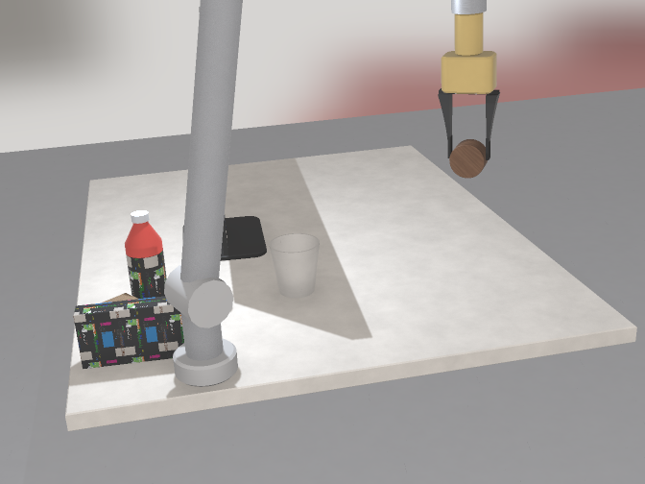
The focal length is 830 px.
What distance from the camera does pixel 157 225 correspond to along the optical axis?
1855mm

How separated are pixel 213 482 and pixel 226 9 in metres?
1.581

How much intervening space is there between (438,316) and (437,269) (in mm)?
191

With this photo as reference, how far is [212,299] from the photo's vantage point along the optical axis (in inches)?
46.61

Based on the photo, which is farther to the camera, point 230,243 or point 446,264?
point 230,243

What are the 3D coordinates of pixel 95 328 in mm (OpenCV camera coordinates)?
(-348, 133, 1262)

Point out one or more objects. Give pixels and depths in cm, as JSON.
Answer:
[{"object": "cylinder", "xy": [468, 158], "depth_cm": 144.2}, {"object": "bottle", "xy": [145, 258], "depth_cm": 142.0}, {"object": "box", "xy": [128, 331], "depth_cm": 127.4}]

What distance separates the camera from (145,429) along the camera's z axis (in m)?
2.553

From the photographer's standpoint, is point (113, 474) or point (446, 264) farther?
point (113, 474)

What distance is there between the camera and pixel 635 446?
2.391 m

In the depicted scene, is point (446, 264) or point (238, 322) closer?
point (238, 322)

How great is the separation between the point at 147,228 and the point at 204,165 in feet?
1.085

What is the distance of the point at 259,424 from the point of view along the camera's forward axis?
100.57 inches

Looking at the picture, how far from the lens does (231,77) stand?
111.2cm

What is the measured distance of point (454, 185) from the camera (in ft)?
6.622

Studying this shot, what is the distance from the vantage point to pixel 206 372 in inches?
47.69

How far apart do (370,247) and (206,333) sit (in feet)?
1.837

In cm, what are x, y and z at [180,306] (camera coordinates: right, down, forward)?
(-20.3, 9.3, 118.4)
